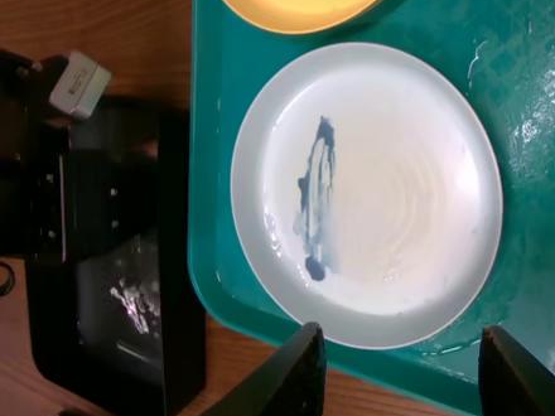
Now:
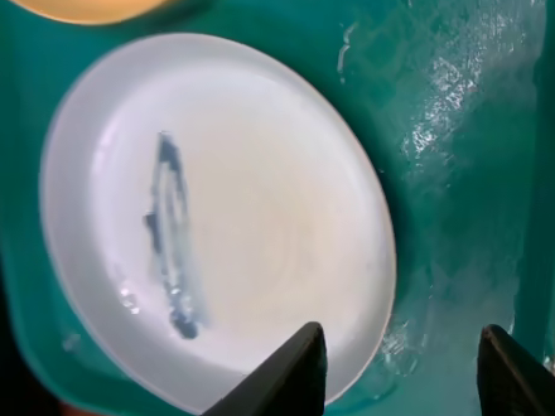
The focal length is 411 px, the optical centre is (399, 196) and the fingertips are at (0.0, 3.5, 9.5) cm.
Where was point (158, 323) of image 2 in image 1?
[294, 266]
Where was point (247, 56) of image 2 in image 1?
[403, 60]
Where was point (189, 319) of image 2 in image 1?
[320, 264]
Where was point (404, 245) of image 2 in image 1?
[507, 216]
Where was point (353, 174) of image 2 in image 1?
[474, 156]
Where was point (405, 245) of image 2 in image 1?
[508, 216]
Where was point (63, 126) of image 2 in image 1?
[255, 107]
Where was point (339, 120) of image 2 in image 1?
[469, 112]
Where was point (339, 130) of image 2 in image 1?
[468, 120]
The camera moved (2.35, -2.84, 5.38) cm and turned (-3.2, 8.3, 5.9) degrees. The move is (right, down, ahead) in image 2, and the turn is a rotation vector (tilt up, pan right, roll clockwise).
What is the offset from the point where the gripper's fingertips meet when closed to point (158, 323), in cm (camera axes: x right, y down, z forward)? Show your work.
Same point in image 1: (294, 266)
Lens distortion: small
With the camera's turn undone = (294, 266) rotated by (3.2, -8.3, -5.9) degrees = (236, 259)
Parallax in x = 236 - 158 = 78 px
Pixels from centre = 236 - 399 = -163 px
Depth = (focal length · move right - pixels from centre · move ahead) / parallax = (411 · 2.35 - (-163) · 5.38) / 78 = (965.85 - (-876.94)) / 78 = 1842.79 / 78 = 23.6 cm
Right of the camera ≈ -14.0 cm
Down from the camera ≈ 7.4 cm
From the fingertips = (right, down, depth) - fingertips = (-14.0, 7.4, 23.6) - (0.0, 3.5, 9.5) = (-14.0, 3.9, 14.1) cm
Between the fingers? no
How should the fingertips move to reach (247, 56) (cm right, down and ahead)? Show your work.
Same point in image 1: (403, 60)
Lens distortion: small
With the camera's turn undone = (403, 60) rotated by (3.2, -8.3, -5.9) degrees = (327, 36)
Parallax in x = 327 - 247 = 80 px
Pixels from centre = 327 - 399 = -72 px
Depth = (focal length · move right - pixels from centre · move ahead) / parallax = (411 · 2.35 - (-72) · 5.38) / 80 = (965.85 - (-387.36)) / 80 = 1353.21 / 80 = 16.9 cm
Right of the camera = (x - centre x) · depth / focal length = (247 - 399) · 16.9 / 411 = -6.3 cm
Down from the camera = (y - centre y) · depth / focal length = (56 - 196) · 16.9 / 411 = -5.8 cm
From the fingertips = (right, down, depth) - fingertips = (-6.3, -5.8, 16.9) - (0.0, 3.5, 9.5) = (-6.3, -9.3, 7.4) cm
Between the fingers? no
